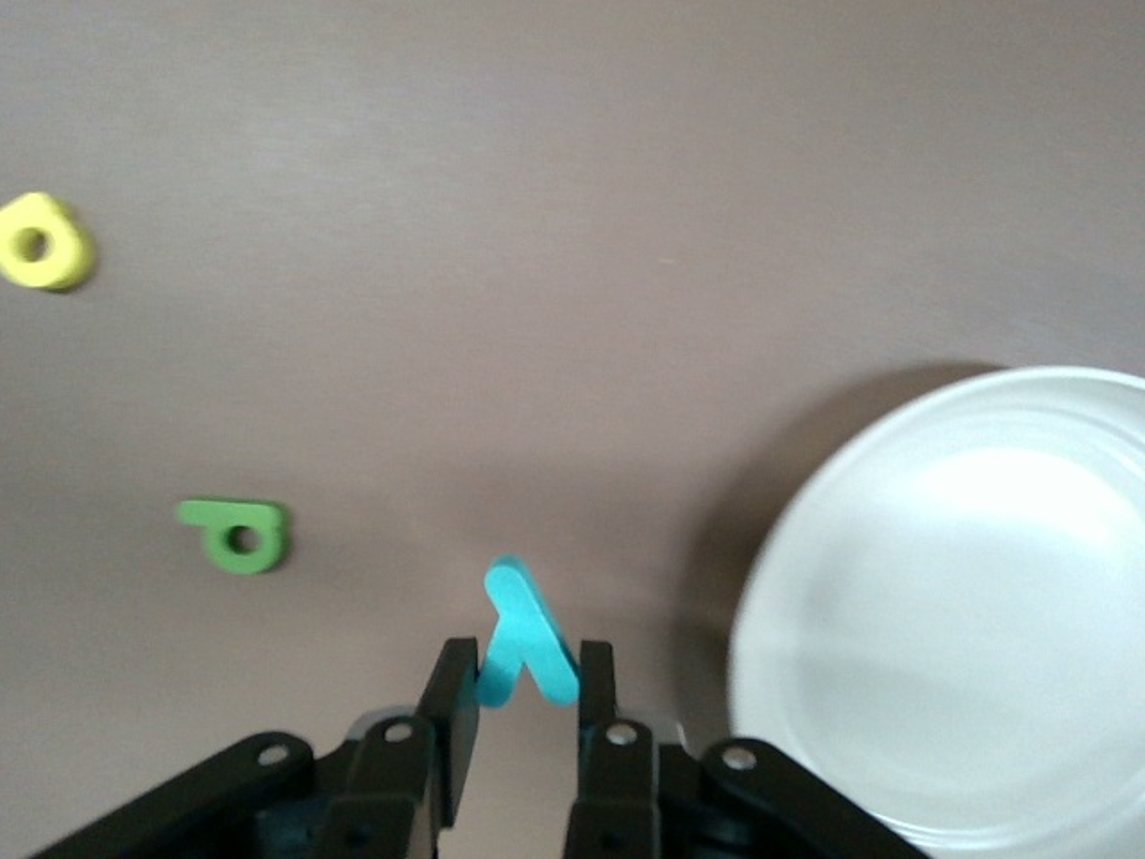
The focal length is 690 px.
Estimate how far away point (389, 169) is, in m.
0.219
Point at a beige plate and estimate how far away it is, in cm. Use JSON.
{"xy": [931, 607], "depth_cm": 24.2}
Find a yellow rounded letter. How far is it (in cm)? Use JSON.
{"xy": [42, 242], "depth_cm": 21.7}
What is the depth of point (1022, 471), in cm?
23.6
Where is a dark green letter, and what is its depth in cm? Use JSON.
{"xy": [237, 535], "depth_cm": 23.1}
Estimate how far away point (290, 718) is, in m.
0.243
